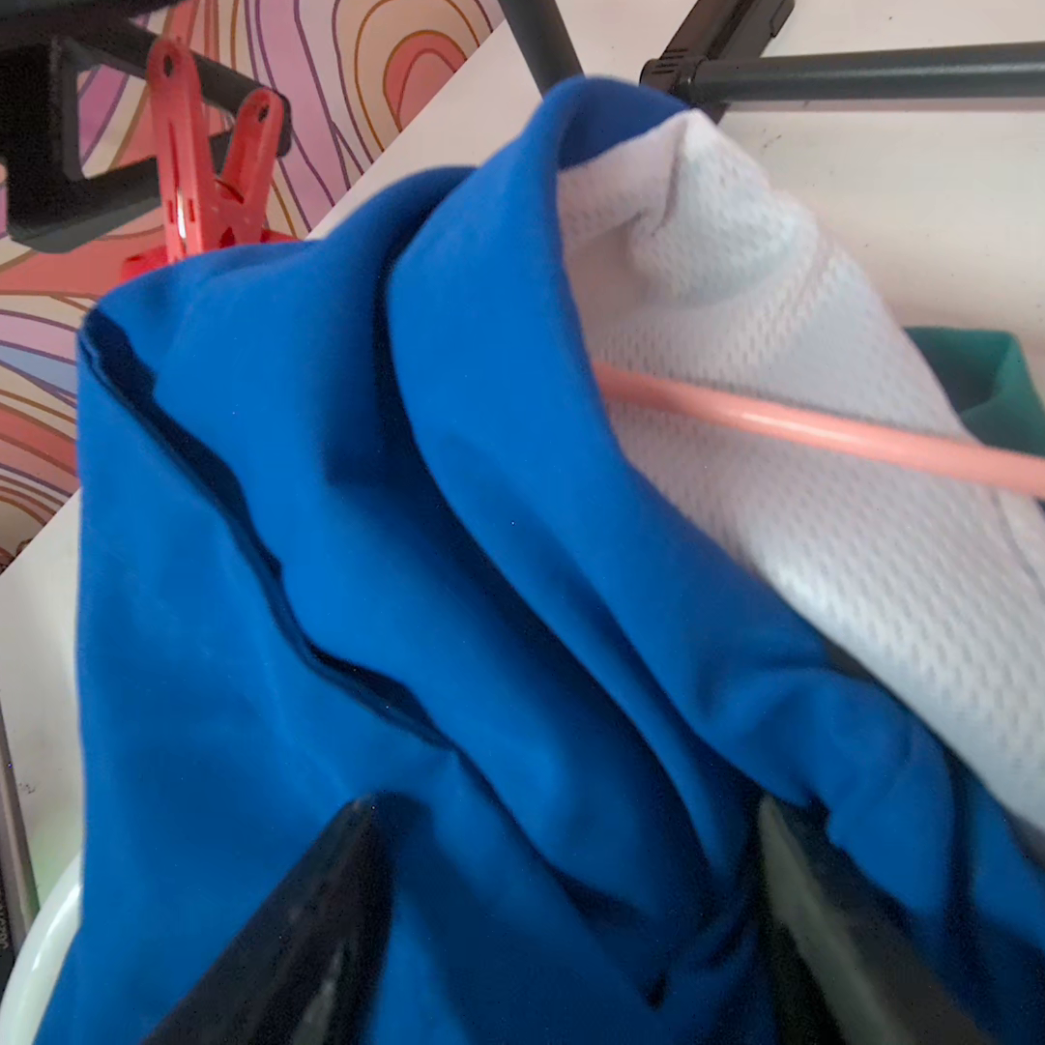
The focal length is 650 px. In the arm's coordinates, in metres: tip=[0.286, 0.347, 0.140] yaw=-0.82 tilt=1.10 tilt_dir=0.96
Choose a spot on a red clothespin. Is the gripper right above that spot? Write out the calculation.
Red clothespin: pixel (213, 205)
Going straight down, the gripper lands at: (741, 892)
Offset right in the image: about -0.086 m
Offset up in the image: about 0.135 m
Image right, in the arm's axes = (cos(yaw), sin(yaw)) = (cos(-0.82), sin(-0.82)) = (0.682, -0.731)
Image up, in the arm's axes = (-sin(yaw), cos(yaw)) = (0.731, 0.682)
Move = offset right * image right + offset up * image up = -0.086 * (0.682, -0.731) + 0.135 * (0.731, 0.682) = (0.040, 0.155) m
New position = tip + move = (0.286, 0.347) + (0.040, 0.155) = (0.326, 0.502) m
Length of the move = sqrt(0.040^2 + 0.155^2) = 0.160 m
Lined up (within 0.02 m)? 0.160 >= 0.02, so no
